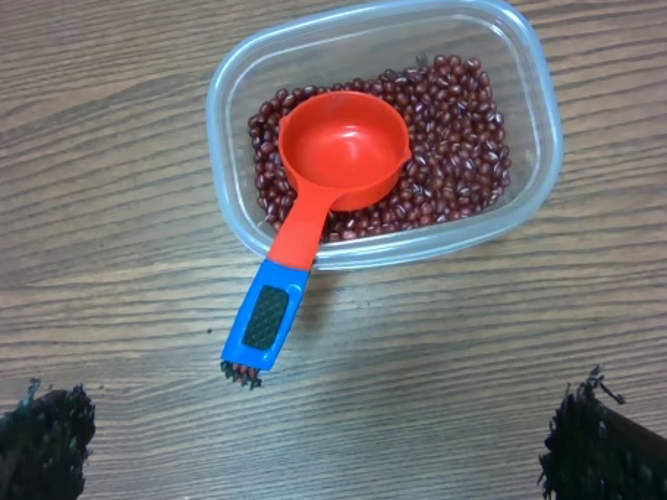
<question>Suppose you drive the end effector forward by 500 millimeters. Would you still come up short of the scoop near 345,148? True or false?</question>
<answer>False.</answer>
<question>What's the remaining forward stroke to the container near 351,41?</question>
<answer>18.2 centimeters.</answer>
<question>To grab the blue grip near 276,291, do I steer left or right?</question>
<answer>Left.</answer>
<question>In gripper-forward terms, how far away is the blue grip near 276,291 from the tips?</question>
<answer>10.1 centimeters.</answer>
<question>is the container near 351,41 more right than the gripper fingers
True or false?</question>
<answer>True.</answer>
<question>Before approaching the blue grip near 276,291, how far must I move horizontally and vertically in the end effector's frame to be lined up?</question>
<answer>2.1 centimeters left and 3.0 centimeters down.</answer>
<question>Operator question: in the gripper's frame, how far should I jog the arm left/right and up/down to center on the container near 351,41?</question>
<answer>1.1 centimeters right and 6.4 centimeters up.</answer>
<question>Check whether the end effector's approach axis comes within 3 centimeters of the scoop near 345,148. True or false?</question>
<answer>True.</answer>
